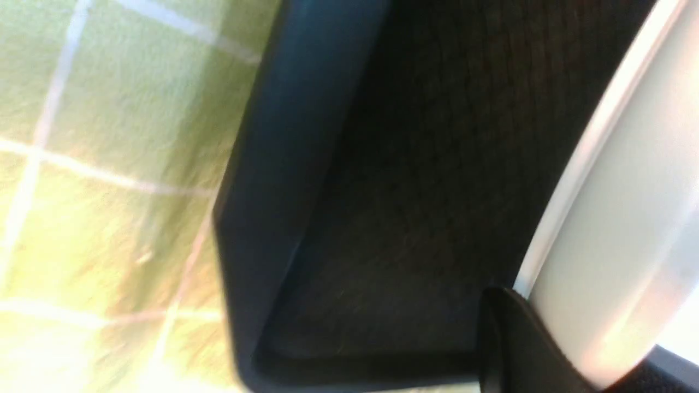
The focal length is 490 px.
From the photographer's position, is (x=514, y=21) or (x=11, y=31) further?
(x=514, y=21)

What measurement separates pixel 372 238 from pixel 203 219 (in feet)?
0.188

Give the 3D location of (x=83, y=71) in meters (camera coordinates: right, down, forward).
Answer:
(-0.062, -0.030, 0.114)

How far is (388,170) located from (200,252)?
6.5cm

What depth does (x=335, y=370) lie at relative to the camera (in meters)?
0.185

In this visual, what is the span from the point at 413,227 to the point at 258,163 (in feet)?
0.220

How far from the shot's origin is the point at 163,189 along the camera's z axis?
134mm

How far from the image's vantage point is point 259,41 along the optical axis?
0.132 metres

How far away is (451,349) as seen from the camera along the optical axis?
0.206m

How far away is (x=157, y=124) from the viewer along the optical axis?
12.7 centimetres

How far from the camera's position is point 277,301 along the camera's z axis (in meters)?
0.161

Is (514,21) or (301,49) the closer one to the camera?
(301,49)

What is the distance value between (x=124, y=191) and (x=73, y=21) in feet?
0.139

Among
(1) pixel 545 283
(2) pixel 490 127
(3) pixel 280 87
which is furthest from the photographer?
(2) pixel 490 127

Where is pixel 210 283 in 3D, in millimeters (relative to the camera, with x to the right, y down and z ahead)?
(-44, 25, 153)

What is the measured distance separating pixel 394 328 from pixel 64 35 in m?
0.144

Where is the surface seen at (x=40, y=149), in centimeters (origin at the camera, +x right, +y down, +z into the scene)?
(-7.3, -1.2, 11.6)

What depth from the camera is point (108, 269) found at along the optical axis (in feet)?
0.444

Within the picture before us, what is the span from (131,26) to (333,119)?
5.5cm

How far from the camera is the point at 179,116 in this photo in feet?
0.423

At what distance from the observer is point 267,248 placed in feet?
0.482

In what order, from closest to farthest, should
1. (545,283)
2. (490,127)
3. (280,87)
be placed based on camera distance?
(545,283) → (280,87) → (490,127)

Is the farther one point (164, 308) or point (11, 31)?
point (164, 308)
